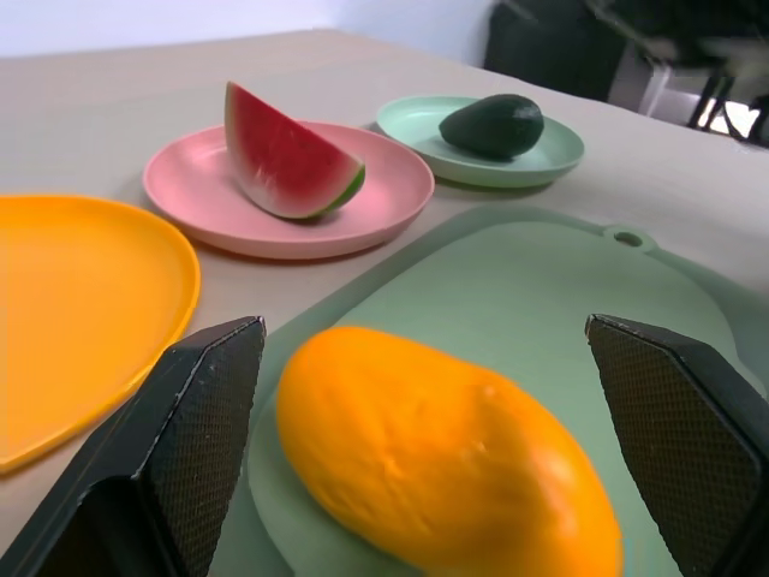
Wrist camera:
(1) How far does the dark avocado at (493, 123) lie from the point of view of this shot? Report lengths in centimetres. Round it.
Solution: 38
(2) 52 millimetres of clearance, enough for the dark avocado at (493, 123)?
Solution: No.
